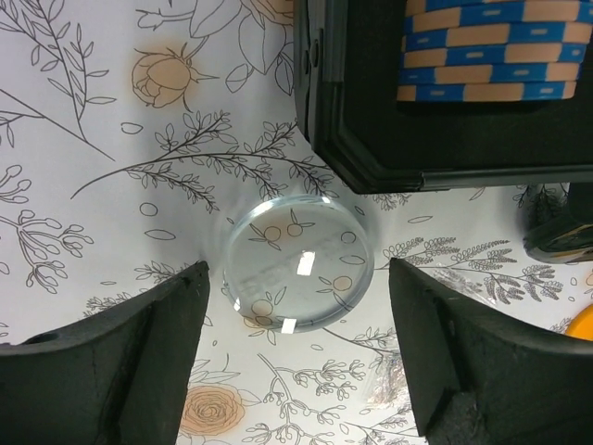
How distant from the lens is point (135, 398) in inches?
3.32

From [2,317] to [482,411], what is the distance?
0.175m

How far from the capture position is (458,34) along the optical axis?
0.219 ft

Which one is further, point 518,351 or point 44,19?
point 44,19

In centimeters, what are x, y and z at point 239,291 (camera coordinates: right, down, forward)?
(-2.7, 2.9, 15.7)

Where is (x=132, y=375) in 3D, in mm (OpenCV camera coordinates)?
(-39, 35, 83)

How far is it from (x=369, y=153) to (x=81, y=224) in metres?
0.112

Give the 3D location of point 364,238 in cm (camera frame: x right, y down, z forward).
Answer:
(2.7, 0.6, 15.4)

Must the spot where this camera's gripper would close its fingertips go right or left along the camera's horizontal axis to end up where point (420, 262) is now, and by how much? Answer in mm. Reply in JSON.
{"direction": "right", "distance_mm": 57}

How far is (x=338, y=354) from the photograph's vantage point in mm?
185

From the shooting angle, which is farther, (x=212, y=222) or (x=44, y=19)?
(x=212, y=222)

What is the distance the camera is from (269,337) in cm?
17.4

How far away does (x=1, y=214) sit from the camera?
0.129 metres

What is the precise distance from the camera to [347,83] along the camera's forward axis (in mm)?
78

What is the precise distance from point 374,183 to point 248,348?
0.118m

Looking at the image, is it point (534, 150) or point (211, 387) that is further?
point (211, 387)

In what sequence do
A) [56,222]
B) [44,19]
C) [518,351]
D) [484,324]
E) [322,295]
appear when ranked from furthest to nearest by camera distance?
[322,295] → [56,222] → [44,19] → [484,324] → [518,351]

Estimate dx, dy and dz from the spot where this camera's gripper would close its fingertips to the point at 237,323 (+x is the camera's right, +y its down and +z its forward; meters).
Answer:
(-0.028, 0.026, 0.017)

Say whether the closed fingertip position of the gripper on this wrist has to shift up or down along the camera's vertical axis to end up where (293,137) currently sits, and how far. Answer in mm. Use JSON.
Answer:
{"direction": "up", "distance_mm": 51}

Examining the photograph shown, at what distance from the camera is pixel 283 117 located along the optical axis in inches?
5.11

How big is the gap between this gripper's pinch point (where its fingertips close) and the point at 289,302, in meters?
0.022

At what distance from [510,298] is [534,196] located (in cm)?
5.8

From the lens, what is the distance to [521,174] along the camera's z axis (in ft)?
0.305

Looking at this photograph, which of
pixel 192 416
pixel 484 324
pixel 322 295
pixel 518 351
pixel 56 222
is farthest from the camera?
pixel 192 416

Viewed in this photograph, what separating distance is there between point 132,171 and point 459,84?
0.109 meters

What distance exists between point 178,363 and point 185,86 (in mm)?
90

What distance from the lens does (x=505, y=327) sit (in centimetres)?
8.0
